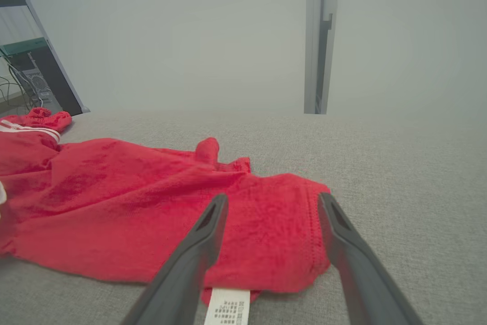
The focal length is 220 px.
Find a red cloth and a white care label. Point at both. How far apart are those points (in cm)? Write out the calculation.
Red cloth: at (110, 197), depth ≈ 20.2 cm
White care label: at (228, 309), depth ≈ 13.3 cm
Gap across the image ≈ 13.7 cm
Depth gap = 20.2 - 13.3 = 6.9 cm
Straight-line distance = √(gap across the image² + depth gap²) = √(13.7² + 6.9²) = 15.3 cm
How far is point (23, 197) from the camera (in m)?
0.20
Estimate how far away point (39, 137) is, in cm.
22.7
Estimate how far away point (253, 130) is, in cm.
32.7
